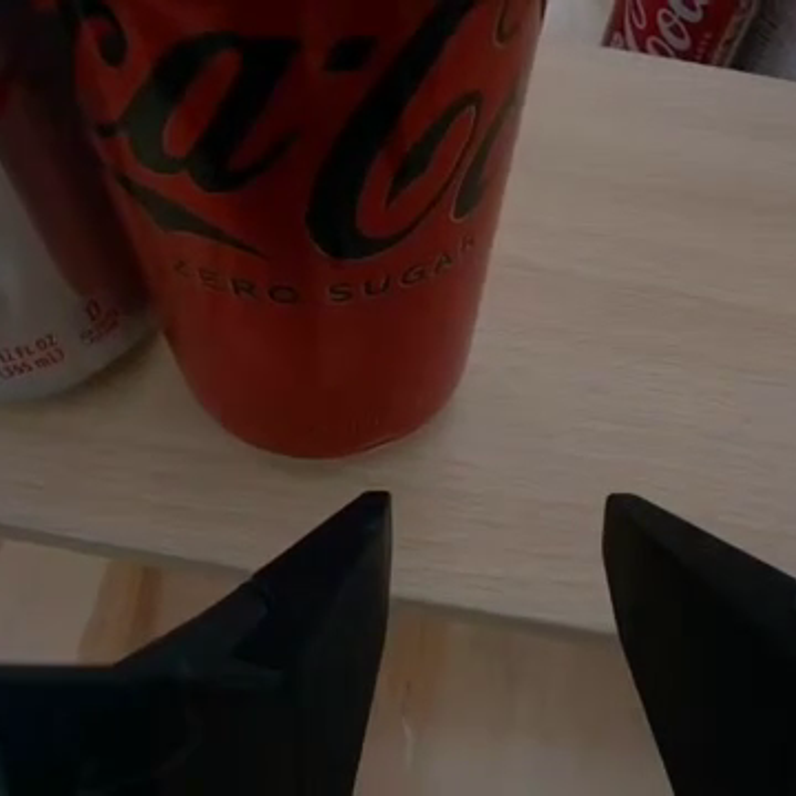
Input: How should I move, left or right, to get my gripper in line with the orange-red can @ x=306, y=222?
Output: left
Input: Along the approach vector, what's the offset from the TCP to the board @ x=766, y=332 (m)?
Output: 0.089
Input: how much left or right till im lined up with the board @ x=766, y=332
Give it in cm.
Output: 7.7 right
